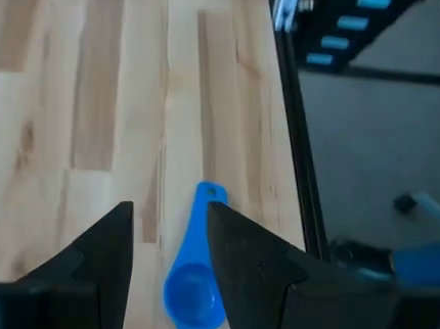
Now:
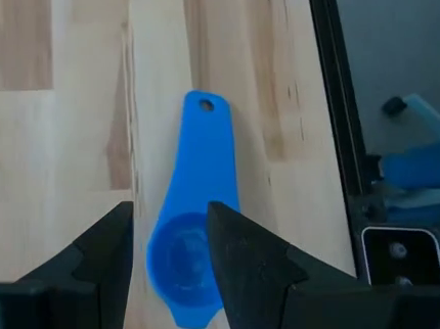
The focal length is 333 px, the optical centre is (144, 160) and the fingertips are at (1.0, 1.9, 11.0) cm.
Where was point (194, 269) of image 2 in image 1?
[199, 300]
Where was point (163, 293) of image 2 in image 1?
[173, 317]
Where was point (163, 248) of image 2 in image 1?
[176, 285]
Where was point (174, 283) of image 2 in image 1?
[183, 310]
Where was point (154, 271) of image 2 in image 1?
[168, 301]
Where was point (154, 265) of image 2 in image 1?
[168, 296]
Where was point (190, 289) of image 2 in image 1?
[195, 315]
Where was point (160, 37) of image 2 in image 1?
[183, 145]
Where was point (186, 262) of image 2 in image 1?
[193, 295]
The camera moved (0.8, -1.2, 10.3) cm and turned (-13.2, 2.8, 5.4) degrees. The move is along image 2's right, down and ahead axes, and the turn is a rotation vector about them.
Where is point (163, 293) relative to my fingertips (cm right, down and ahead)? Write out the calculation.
Match in image 1: (173, 317)
Lens distortion: small
Without the rotation = (173, 317) rotated by (13.2, -2.8, -5.4) degrees = (165, 228)
Shift in y = 228 - 293 = -65 px
Pixels from centre = 228 - 160 = 68 px
Depth = (focal length * move down - pixels from centre * move ahead) / shift = (333 * (-1.2) - 68 * 10.3) / (-65) = (-399.6 - 700.4) / (-65) = -1100 / (-65) = 16.9 cm
Right of the camera = (x - centre x) * depth / focal length = (163 - 144) * 16.9 / 333 = 1.0 cm
Down from the camera = (y - centre y) * depth / focal length = (293 - 160) * 16.9 / 333 = 6.7 cm
Offset = (right, down, depth) - fingertips = (1.0, 6.7, 16.9) - (1.0, 1.9, 11.0) = (0.0, 4.8, 5.9) cm
Between the fingers? no
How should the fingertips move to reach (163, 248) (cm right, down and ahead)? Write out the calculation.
Match in image 1: (176, 285)
Lens distortion: small
Without the rotation = (176, 285) rotated by (13.2, -2.8, -5.4) degrees = (166, 200)
Shift in y = 200 - 248 = -48 px
Pixels from centre = 200 - 160 = 40 px
Depth = (focal length * move down - pixels from centre * move ahead) / shift = (333 * (-1.2) - 40 * 10.3) / (-48) = (-399.6 - 412) / (-48) = -811.6 / (-48) = 16.9 cm
Right of the camera = (x - centre x) * depth / focal length = (163 - 144) * 16.9 / 333 = 1.0 cm
Down from the camera = (y - centre y) * depth / focal length = (248 - 160) * 16.9 / 333 = 4.5 cm
Offset = (right, down, depth) - fingertips = (1.0, 4.5, 16.9) - (1.0, 1.9, 11.0) = (0.0, 2.6, 5.9) cm
Between the fingers? no
